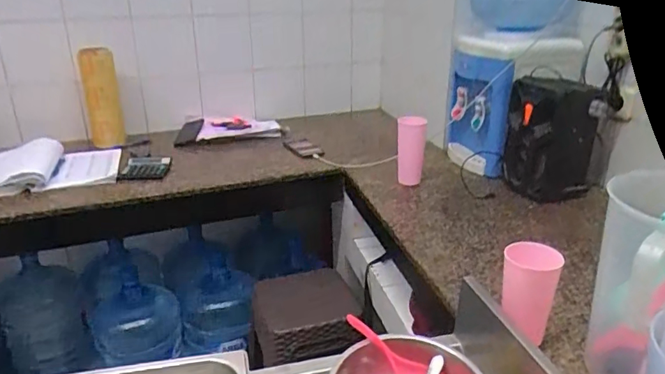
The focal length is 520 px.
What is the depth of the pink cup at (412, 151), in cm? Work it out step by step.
Endpoints: (412, 116), (412, 186)
Physical size ≈ 19.1 cm
Size in pixels = 186 − 116 = 70 px
Depth = focal length × physical size ÷ size in pixels = 520 × 19.1 ÷ 70 = 141.9 cm
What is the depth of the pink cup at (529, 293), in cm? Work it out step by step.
Endpoints: (555, 248), (529, 340)
Physical size ≈ 14.1 cm
Size in pixels = √((555 − 529)² + (340 − 248)²) = 96 px
Depth = focal length × physical size ÷ size in pixels = 520 × 14.1 ÷ 96 = 76.4 cm
